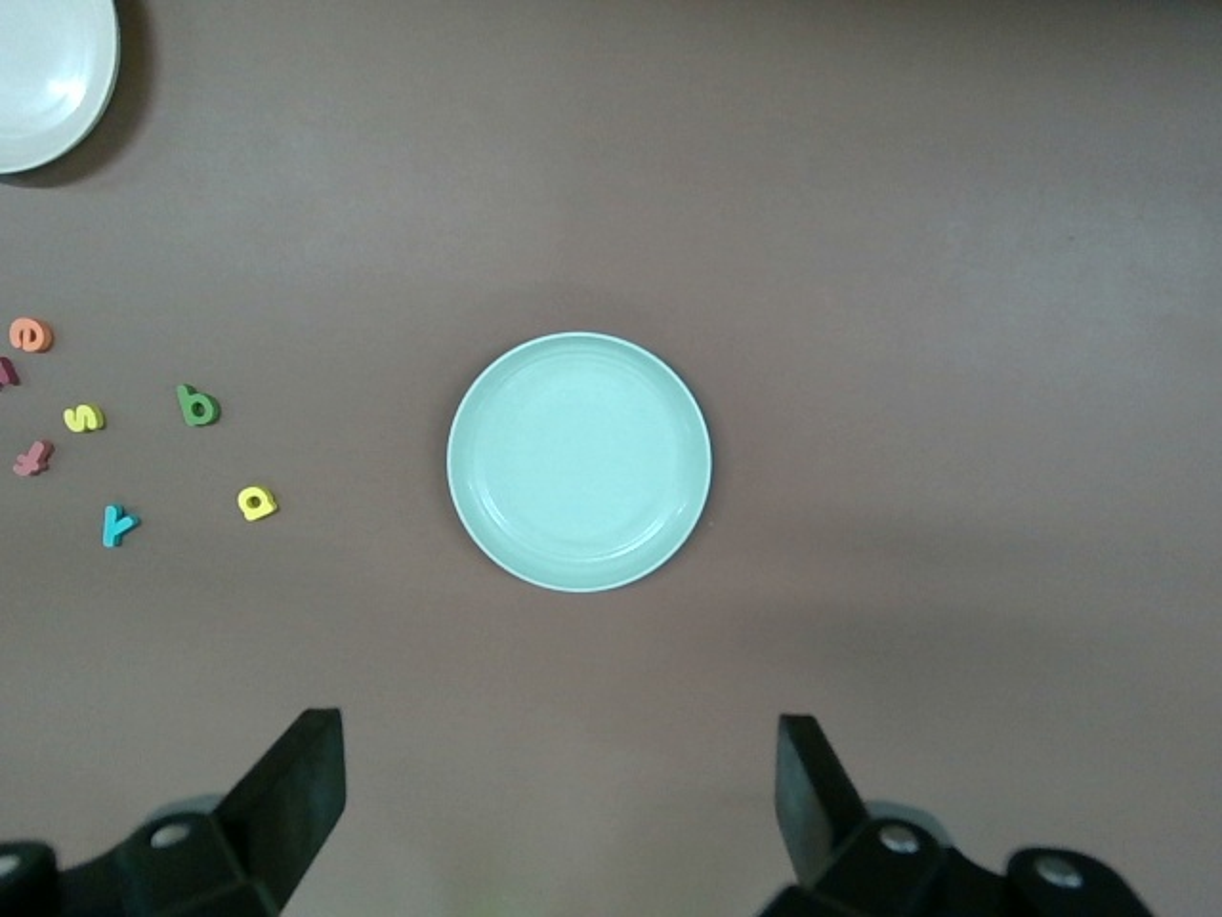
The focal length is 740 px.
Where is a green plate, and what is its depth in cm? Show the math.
Location: (579, 463)
Opposite edges: (447, 462), (713, 462)
Size in the image = 713 − 447 = 266 px
Real size ≈ 20.1 cm
Distance from the camera = focal length × real size ÷ size in the image = 740 × 20.1 ÷ 266 = 55.9 cm
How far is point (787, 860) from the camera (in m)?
0.643
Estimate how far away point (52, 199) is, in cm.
55.1
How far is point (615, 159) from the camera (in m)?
0.542
